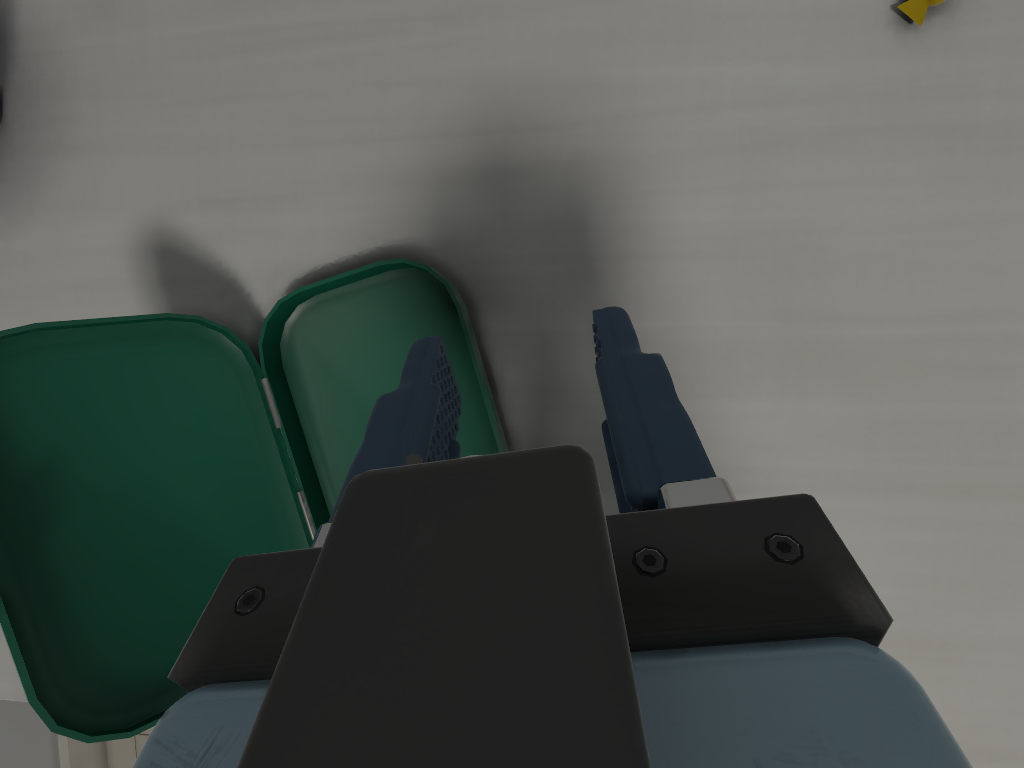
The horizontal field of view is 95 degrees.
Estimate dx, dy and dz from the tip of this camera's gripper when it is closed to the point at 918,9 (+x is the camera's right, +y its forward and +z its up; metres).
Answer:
(0.160, 0.030, 0.142)

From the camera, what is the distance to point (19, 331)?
0.161m

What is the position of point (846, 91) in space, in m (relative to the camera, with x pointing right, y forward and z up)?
(0.142, 0.199, 0.124)

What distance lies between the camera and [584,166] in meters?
0.214

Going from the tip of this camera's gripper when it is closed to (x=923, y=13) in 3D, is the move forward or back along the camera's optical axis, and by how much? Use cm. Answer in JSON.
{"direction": "forward", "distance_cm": 3.0}

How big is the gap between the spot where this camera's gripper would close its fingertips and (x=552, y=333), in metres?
0.067

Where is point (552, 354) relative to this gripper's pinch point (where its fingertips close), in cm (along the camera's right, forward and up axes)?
(1.6, 6.4, 0.5)

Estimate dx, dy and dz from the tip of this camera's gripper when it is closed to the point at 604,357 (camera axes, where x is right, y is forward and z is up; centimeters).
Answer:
(2.1, -3.3, -0.2)

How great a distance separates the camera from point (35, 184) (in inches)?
9.68

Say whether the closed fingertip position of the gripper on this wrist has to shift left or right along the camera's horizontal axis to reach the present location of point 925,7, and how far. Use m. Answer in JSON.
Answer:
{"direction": "right", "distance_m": 0.163}

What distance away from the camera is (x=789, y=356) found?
210mm

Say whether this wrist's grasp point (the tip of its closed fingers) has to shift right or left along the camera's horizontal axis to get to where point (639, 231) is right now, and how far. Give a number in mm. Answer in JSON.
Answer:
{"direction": "right", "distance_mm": 55}

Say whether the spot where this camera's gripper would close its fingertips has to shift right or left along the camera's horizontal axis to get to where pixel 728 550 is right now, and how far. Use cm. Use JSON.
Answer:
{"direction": "right", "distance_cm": 2.6}

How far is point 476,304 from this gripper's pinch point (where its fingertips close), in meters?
0.076

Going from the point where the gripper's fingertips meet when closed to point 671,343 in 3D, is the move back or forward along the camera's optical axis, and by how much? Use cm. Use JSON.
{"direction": "forward", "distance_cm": 5.8}

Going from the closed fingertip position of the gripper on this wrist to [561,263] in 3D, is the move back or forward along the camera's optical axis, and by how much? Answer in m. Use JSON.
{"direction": "forward", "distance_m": 0.060}

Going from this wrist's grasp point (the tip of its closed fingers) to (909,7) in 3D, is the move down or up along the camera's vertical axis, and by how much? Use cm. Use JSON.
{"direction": "up", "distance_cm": 14.3}
